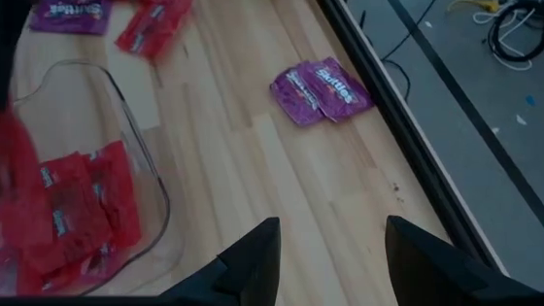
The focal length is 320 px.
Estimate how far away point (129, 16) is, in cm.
40.7
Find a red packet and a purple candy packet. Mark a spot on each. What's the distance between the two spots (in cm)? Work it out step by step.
Red packet: at (145, 38), depth ~ 38.9 cm
Purple candy packet: at (296, 99), depth ~ 37.5 cm
Gap across the image ~ 20.3 cm
Depth gap = 38.9 - 37.5 = 1.4 cm
Distance = sqrt(gap across the image**2 + depth gap**2) = sqrt(20.3**2 + 1.4**2) = 20.3 cm
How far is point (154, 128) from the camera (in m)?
0.343
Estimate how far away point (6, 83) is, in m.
0.191
